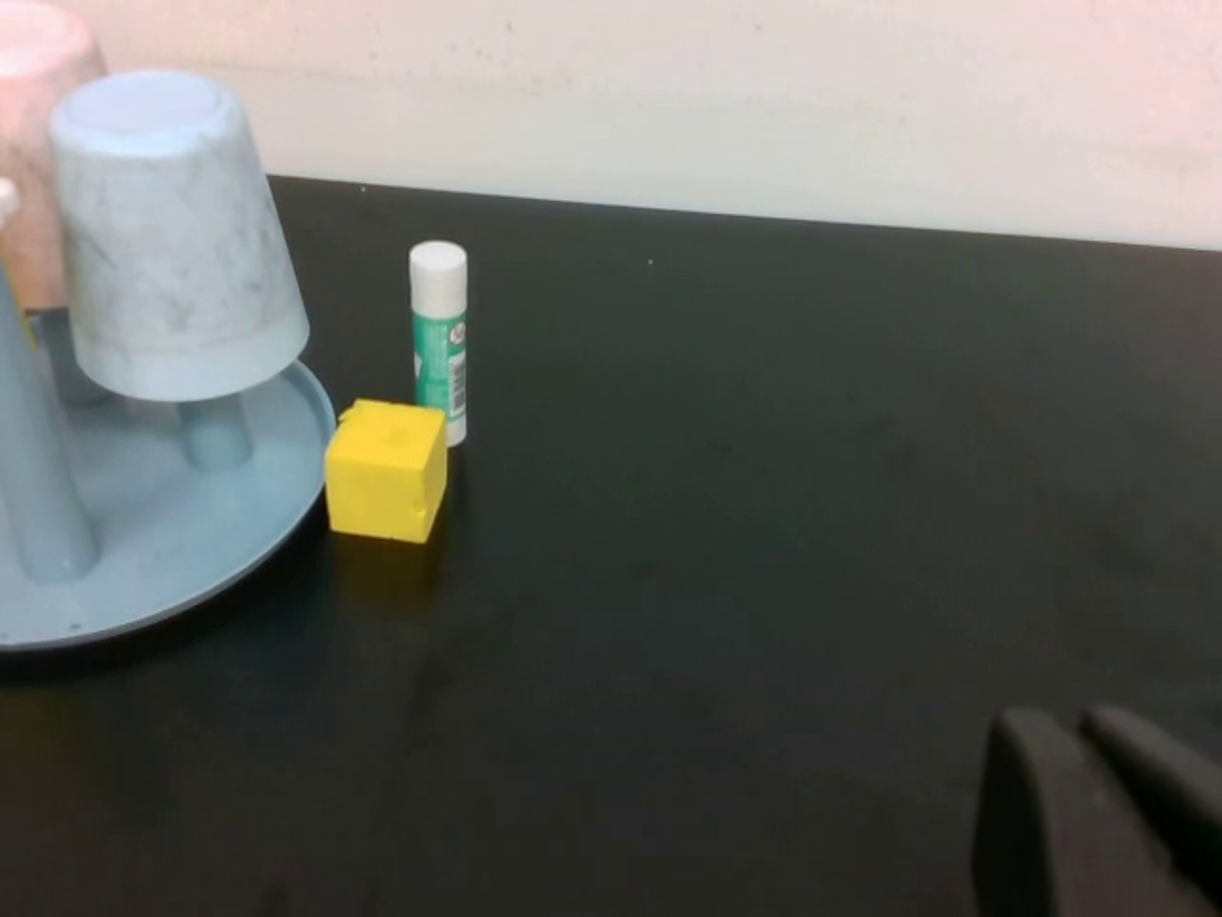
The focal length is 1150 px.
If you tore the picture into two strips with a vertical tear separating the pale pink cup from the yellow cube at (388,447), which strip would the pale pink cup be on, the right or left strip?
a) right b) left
b
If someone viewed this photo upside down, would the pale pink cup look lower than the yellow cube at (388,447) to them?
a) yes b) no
a
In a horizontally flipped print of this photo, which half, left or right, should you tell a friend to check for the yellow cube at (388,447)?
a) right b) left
a
